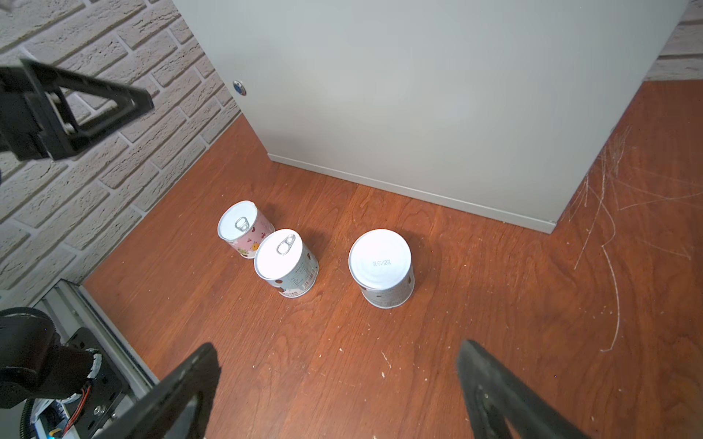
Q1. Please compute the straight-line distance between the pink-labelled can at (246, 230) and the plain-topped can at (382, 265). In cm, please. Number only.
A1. 22.7

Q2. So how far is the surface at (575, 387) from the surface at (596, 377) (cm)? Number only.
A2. 2.1

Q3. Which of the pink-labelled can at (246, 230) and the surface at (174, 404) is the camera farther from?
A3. pink-labelled can at (246, 230)

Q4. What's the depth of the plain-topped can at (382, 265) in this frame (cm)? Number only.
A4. 29.2

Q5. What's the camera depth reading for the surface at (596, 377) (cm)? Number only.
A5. 23.0

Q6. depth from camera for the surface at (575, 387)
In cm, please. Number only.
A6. 23.1

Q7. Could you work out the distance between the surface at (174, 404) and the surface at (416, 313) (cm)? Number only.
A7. 28.7

